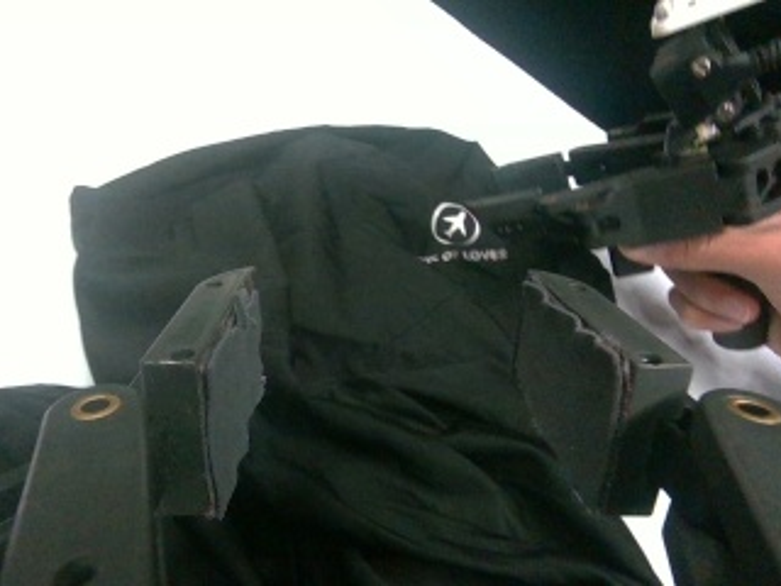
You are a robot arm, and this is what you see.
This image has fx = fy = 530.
Check whether the width of the white round logo is under 4.4 centimetres. Answer: yes
How far from the camera would you say the black cloth at (403, 489) is, in cm? A rough figure will do. Use a full sentence. Answer: The estimated depth of the black cloth at (403, 489) from the camera is 19 centimetres.
Please determine how far apart the black cloth at (403, 489) and the white round logo at (455, 223) are. I need it in cm. A rough figure will do. Use a full sentence. Answer: A straight line from the black cloth at (403, 489) to the white round logo at (455, 223) would be 13 centimetres long.
